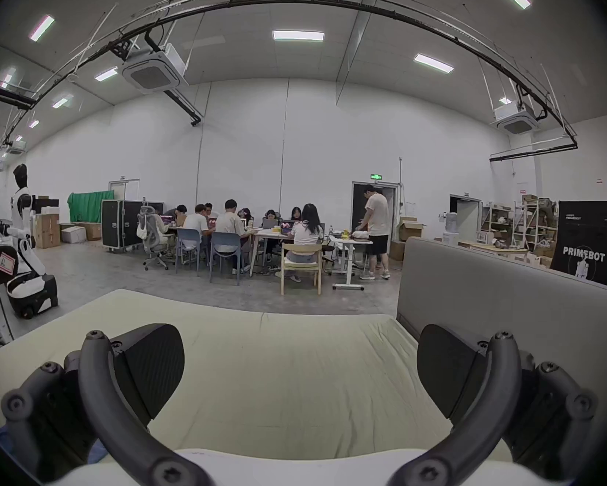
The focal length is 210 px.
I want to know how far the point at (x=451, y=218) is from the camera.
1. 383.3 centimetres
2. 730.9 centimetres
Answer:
1. 383.3 centimetres
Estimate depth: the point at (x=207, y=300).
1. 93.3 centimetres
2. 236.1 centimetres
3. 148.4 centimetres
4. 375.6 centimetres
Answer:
2. 236.1 centimetres
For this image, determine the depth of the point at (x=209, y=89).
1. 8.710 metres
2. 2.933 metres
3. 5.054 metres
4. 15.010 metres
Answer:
3. 5.054 metres
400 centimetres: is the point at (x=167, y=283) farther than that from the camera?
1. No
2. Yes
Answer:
1. No
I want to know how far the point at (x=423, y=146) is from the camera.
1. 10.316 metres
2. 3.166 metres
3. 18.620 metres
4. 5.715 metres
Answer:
4. 5.715 metres
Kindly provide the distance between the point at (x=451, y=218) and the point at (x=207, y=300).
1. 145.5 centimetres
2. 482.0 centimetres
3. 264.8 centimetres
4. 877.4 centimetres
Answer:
2. 482.0 centimetres
